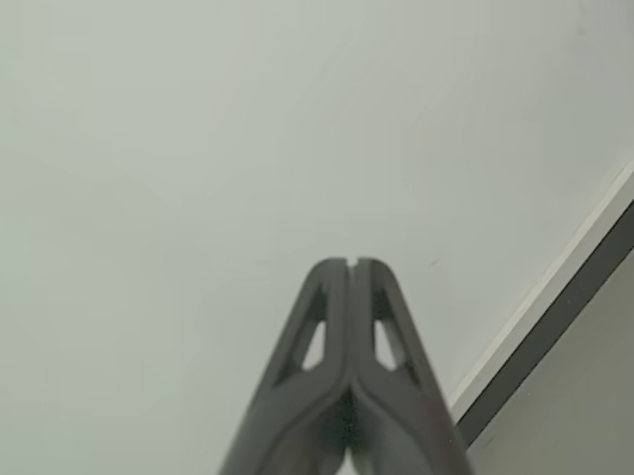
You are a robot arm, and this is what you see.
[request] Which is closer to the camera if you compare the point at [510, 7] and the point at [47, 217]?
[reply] The point at [510, 7]
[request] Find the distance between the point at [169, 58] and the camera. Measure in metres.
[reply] Approx. 0.626 meters
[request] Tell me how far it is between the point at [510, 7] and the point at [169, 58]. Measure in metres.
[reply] Approx. 0.309 meters
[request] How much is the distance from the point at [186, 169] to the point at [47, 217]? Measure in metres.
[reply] Approx. 0.150 meters
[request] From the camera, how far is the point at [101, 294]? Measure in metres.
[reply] Approx. 0.759 meters
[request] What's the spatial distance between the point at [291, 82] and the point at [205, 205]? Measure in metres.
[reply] Approx. 0.156 meters
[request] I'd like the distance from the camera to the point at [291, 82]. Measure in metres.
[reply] Approx. 0.642 meters
